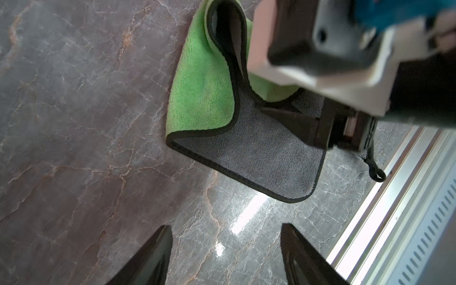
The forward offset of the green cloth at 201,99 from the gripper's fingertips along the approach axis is 13 centimetres.
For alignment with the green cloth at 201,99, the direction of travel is left.
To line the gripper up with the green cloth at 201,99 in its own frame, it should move 3 centimetres left and 4 centimetres up.
